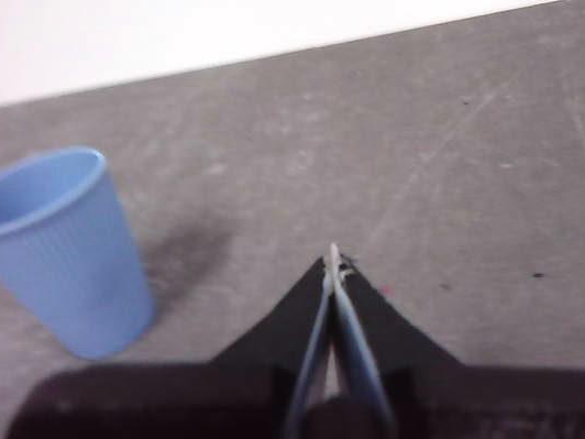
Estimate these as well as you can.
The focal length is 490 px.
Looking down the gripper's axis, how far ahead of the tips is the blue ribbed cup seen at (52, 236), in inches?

4.0 inches.

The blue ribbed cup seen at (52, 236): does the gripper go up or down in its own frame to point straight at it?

Down.

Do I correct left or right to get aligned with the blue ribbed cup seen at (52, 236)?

Left.

